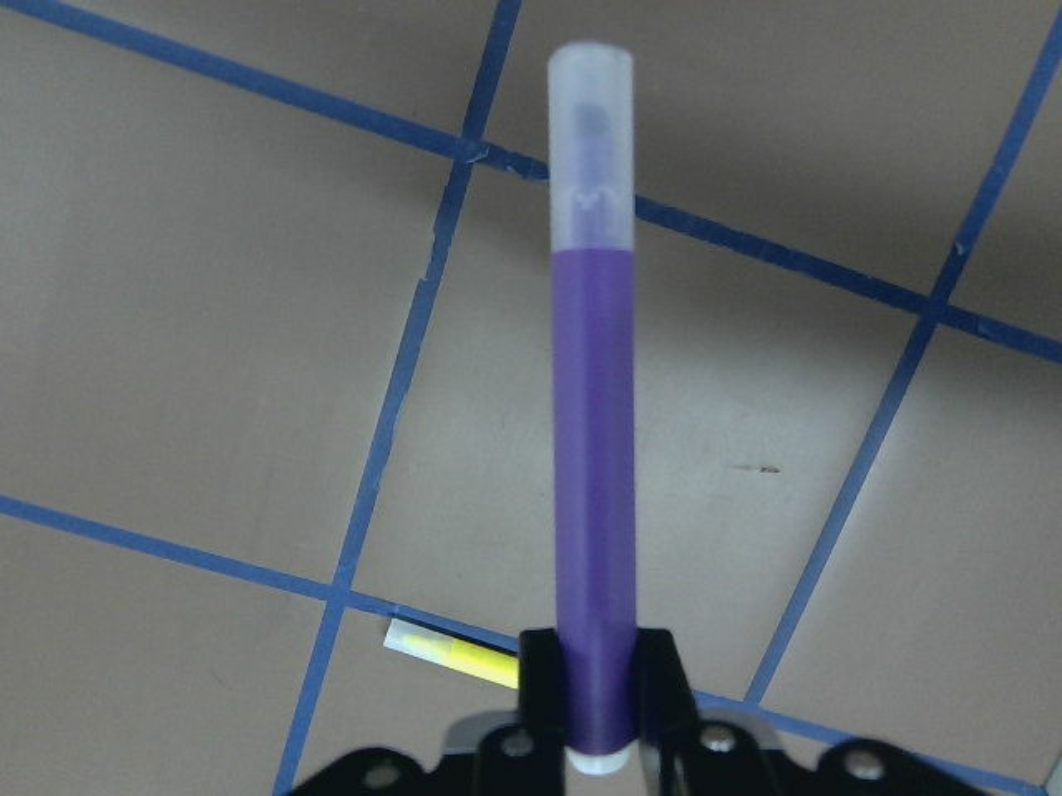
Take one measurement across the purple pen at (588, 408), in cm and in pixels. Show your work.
True span: about 1.5 cm
Endpoints: (554, 409), (632, 408)
Span in the image = sqrt((632 - 554)^2 + (409 - 408)^2) = 78 px
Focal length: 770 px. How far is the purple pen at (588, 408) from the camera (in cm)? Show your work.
Distance from the camera = focal length * true span / span in the image = 770 * 1.5 / 78 = 14.8 cm
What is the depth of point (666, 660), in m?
0.142
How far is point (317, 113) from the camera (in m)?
0.342
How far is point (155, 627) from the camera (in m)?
0.410
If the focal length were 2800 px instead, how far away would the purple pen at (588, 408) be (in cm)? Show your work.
Distance from the camera = focal length * true span / span in the image = 2800 * 1.5 / 78 = 53.8 cm
